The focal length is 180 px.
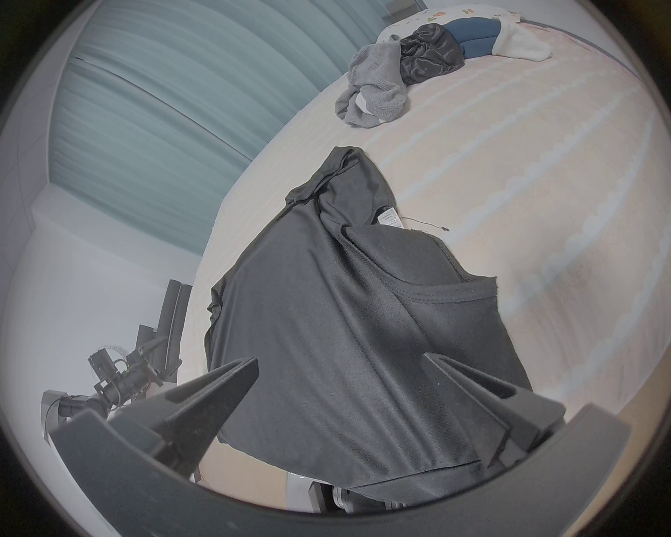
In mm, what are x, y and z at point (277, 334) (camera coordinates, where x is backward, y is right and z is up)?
(-244, -82, -94)

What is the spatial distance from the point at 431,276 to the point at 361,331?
8.1 centimetres

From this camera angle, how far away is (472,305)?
0.111 m

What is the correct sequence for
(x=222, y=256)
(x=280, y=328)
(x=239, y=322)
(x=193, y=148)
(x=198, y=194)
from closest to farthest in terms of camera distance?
(x=280, y=328) < (x=239, y=322) < (x=222, y=256) < (x=193, y=148) < (x=198, y=194)

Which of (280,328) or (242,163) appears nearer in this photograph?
(280,328)

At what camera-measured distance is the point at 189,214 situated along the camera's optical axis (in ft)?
5.639

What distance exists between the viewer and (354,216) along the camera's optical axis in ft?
0.751

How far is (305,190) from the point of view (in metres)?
0.302

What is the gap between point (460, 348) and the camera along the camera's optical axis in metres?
0.106

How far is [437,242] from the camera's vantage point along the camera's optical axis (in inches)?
5.91

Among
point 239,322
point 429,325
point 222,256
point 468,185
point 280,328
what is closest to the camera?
point 429,325

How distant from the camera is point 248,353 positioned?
0.908ft

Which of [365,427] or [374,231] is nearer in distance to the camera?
[365,427]

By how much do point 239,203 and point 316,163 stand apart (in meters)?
0.554

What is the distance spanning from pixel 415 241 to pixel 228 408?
18.4cm

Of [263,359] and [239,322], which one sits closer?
[263,359]

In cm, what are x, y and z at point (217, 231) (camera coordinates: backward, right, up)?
(-89.0, -65.8, 21.1)

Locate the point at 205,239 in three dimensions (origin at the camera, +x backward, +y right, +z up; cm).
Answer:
(-211.6, -175.4, 39.9)

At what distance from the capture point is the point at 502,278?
0.359 ft

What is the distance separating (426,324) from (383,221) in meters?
0.110

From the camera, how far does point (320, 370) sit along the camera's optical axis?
0.181m

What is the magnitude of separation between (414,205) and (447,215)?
1.56 inches

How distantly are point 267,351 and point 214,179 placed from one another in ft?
6.249
